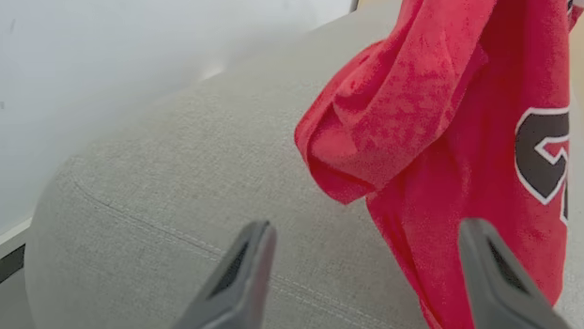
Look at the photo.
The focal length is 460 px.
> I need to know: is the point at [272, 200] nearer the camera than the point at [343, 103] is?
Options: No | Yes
No
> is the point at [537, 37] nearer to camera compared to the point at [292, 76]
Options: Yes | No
Yes
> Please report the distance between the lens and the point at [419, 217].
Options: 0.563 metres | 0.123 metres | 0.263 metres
0.263 metres
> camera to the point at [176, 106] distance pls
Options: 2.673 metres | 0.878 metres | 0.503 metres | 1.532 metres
0.503 metres
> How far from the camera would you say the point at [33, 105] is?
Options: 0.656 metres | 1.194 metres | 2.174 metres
0.656 metres
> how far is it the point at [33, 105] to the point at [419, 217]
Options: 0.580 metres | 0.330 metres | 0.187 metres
0.580 metres
